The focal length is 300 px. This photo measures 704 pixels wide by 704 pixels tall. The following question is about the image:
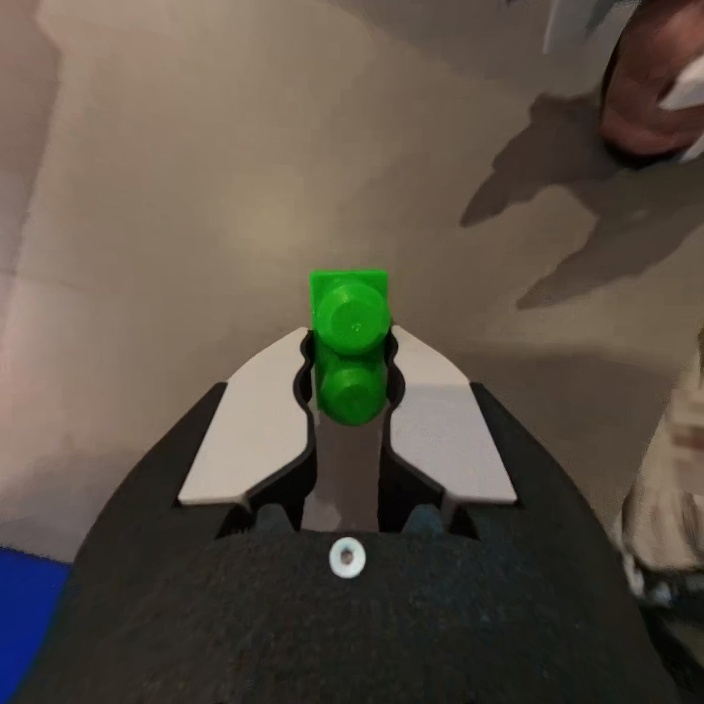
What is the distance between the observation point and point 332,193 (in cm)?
18.5

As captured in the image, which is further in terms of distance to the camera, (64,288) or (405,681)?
(64,288)

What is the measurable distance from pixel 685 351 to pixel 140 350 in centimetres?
35.7

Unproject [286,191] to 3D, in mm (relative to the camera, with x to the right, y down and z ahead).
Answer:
(-41, -100, 184)

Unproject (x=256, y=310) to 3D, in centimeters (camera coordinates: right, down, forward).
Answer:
(-6.2, -2.7, 19.0)

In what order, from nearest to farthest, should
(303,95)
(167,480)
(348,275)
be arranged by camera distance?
1. (167,480)
2. (348,275)
3. (303,95)

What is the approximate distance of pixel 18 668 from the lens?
141 millimetres

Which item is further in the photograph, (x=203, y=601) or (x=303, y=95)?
(x=303, y=95)

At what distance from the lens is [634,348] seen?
0.195 metres

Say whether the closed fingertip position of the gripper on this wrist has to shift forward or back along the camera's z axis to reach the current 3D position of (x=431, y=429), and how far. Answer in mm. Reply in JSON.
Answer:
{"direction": "back", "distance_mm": 66}

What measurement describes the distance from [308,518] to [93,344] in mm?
183

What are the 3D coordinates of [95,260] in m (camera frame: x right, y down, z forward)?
(-0.162, -0.057, 0.186)

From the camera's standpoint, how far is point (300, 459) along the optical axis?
0.228 feet

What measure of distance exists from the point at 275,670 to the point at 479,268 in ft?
0.658

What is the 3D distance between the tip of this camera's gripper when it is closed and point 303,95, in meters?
0.154

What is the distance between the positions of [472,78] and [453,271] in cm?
11.5

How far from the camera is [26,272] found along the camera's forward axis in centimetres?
18.6

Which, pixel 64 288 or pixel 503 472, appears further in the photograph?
pixel 64 288

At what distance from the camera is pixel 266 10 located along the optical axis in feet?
0.576

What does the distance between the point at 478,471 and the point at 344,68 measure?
0.231 metres

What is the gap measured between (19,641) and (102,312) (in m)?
0.178

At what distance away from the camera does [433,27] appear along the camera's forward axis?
6.98 inches

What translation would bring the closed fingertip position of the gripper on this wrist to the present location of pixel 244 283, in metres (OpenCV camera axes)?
(-0.067, -0.034, 0.045)

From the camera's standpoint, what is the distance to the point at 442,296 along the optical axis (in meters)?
0.191

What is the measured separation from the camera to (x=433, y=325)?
0.192 meters

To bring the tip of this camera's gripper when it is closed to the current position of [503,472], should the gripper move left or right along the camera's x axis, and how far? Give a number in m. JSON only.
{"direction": "right", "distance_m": 0.035}

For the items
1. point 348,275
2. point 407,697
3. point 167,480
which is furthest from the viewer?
point 348,275
